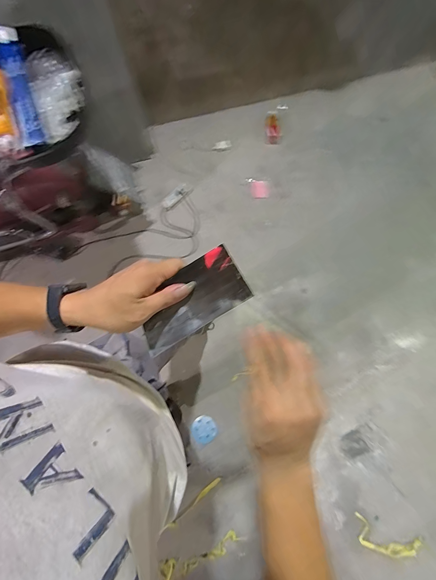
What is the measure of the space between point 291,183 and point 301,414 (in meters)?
1.51

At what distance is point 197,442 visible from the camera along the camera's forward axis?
128.3 centimetres

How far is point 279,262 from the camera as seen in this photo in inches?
57.59

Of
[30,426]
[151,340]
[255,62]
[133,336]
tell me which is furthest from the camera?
[255,62]

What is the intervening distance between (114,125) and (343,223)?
49.77 inches

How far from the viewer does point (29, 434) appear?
226 mm

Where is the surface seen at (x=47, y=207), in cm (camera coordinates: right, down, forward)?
(-62.4, -30.1, 102.0)

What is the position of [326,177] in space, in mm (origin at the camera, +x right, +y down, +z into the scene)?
(609, -632, 1561)

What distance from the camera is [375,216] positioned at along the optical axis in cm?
151.1

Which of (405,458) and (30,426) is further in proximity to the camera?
(405,458)

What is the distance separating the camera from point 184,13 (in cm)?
115.3

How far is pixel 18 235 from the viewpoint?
3.477 feet

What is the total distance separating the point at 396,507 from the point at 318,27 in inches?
91.29

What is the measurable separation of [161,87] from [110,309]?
1.50m

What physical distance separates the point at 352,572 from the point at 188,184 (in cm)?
198.3

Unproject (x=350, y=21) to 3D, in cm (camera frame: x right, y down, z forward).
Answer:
(69.3, -141.1, 145.9)

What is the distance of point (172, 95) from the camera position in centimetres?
144.4

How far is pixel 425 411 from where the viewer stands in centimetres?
133.8

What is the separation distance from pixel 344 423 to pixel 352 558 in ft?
1.80

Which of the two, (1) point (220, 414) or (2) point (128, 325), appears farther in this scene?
(1) point (220, 414)

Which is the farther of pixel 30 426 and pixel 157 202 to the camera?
pixel 157 202

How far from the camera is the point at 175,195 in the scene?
149.9cm

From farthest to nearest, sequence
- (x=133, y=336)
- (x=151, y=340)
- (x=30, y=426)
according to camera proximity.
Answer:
(x=133, y=336) → (x=151, y=340) → (x=30, y=426)
